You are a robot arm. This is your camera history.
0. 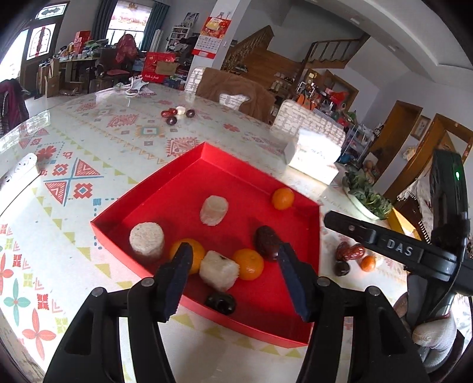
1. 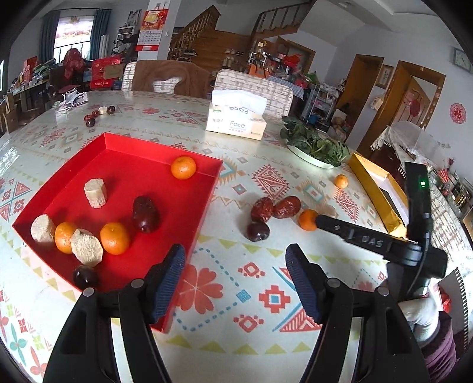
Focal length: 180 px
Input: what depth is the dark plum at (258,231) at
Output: Looking through the camera, the dark plum at (258,231) is about 21.1 centimeters away.
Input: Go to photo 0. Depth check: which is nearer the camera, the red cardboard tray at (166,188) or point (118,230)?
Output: In the comparison between the red cardboard tray at (166,188) and point (118,230), the closer to the camera is point (118,230).
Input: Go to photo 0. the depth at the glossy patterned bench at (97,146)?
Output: The z-distance from the camera to the glossy patterned bench at (97,146) is 25.2 centimeters.
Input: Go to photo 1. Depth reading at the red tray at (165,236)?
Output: As far as I can tell, the red tray at (165,236) is 19.4 centimeters from the camera.
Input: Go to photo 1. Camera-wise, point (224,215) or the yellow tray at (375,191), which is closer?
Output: Of point (224,215) and the yellow tray at (375,191), the camera is closer to point (224,215).
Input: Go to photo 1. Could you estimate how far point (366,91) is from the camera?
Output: The range from the camera to point (366,91) is 223.2 centimeters.
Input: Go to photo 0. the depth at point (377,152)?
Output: The z-distance from the camera to point (377,152) is 296.1 centimeters.
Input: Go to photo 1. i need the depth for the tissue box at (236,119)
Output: The depth of the tissue box at (236,119) is 38.9 centimeters.
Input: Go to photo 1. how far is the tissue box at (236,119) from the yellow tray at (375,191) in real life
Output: distance from the yellow tray at (375,191) to the tissue box at (236,119) is roughly 40.7 centimeters
